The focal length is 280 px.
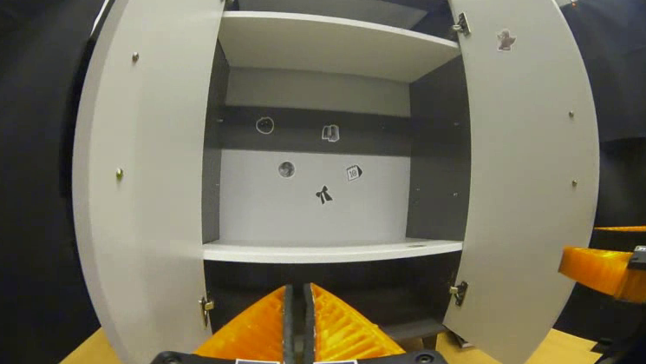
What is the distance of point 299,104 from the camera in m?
0.620

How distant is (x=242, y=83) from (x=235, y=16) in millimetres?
252

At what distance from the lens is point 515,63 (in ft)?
0.995

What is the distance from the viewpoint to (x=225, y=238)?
623 mm

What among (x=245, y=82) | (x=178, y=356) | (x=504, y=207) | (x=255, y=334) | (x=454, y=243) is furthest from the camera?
(x=245, y=82)

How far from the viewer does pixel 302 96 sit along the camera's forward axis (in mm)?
619

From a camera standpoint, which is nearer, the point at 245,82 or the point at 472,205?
the point at 472,205

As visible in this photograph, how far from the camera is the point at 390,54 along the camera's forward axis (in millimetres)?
493

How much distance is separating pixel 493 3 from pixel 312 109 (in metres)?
0.476

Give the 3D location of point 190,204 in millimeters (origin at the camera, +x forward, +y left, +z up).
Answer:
(331, 172, -35)

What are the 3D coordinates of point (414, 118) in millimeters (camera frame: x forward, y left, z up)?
(666, -235, 181)

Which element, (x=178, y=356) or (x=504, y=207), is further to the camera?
(x=504, y=207)

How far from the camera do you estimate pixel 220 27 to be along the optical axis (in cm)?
37.2

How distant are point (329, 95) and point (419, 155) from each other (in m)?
0.275

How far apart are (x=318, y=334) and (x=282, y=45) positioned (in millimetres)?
520

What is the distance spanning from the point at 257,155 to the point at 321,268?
0.340 metres

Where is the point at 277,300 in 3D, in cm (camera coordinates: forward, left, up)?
(13.3, 2.3, -7.1)

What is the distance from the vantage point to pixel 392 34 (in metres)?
0.406

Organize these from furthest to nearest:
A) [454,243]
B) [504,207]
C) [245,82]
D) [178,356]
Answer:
[245,82] → [454,243] → [504,207] → [178,356]

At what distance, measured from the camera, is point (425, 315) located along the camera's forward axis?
53.5 centimetres

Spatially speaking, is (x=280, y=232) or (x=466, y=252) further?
(x=280, y=232)

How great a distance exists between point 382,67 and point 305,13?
0.234 m

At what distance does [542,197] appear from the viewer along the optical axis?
11.24 inches
